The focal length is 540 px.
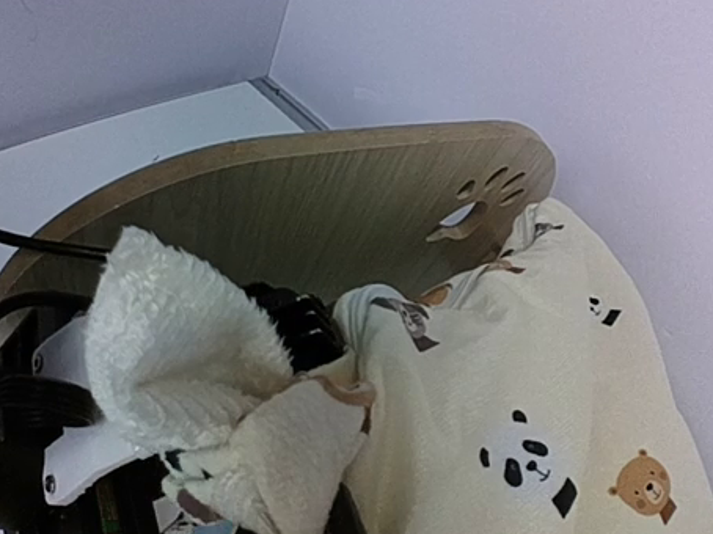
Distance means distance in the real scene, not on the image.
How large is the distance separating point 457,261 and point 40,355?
0.307 meters

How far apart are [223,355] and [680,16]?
1.554 ft

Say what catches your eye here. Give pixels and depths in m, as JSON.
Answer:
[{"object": "headboard", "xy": [289, 192], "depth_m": 0.223}]

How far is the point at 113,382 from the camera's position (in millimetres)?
73

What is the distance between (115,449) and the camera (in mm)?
123

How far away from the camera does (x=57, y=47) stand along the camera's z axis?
469mm

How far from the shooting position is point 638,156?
1.490 feet

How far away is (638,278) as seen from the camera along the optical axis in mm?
498

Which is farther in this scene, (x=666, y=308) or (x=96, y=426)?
(x=666, y=308)

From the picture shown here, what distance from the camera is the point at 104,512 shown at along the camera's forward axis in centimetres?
13.9

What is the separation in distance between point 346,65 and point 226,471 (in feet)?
2.092

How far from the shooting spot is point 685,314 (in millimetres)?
474

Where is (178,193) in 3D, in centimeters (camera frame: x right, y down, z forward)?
(-6.5, -2.6, 18.9)

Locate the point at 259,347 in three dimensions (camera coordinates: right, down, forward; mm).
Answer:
(-18, 15, 98)

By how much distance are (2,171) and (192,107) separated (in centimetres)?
25.0

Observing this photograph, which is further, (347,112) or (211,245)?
(347,112)

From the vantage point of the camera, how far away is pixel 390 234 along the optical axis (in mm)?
308

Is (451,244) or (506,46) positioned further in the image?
(506,46)
